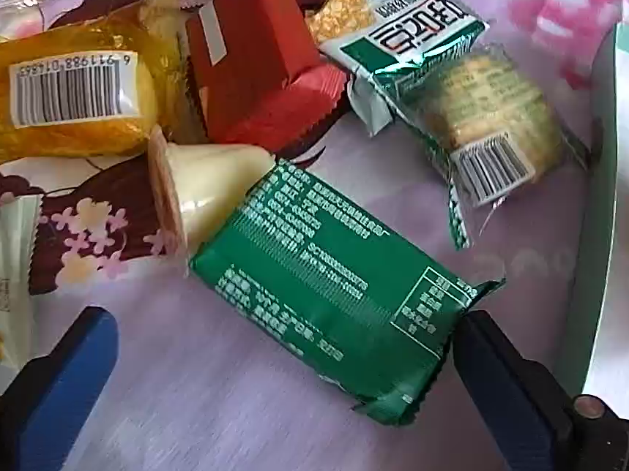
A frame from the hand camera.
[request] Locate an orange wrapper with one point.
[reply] (60, 96)
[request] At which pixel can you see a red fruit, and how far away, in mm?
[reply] Not in the image
